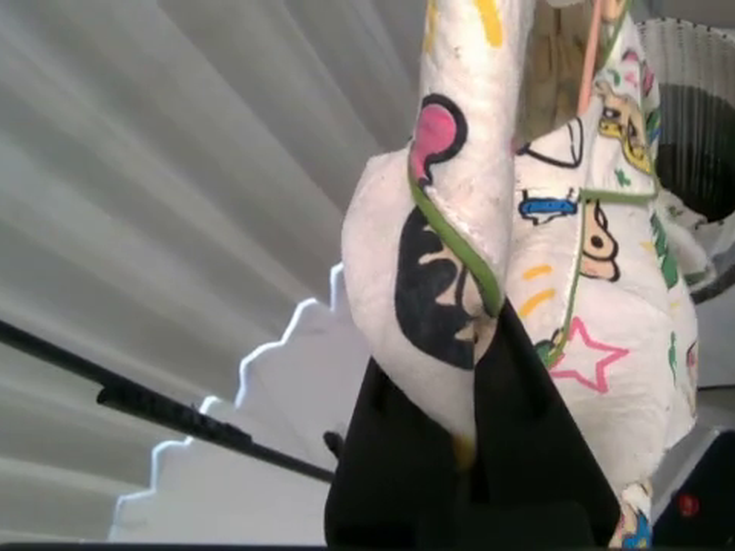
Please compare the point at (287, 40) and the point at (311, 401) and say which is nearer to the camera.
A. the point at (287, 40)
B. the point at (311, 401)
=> A
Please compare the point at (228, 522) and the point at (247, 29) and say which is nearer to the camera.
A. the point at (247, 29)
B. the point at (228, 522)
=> A
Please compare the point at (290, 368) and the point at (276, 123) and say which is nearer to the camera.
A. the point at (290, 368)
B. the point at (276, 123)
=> B
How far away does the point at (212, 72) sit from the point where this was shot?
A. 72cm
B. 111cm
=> B
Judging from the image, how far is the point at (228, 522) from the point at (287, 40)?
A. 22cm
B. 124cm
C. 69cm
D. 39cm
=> B
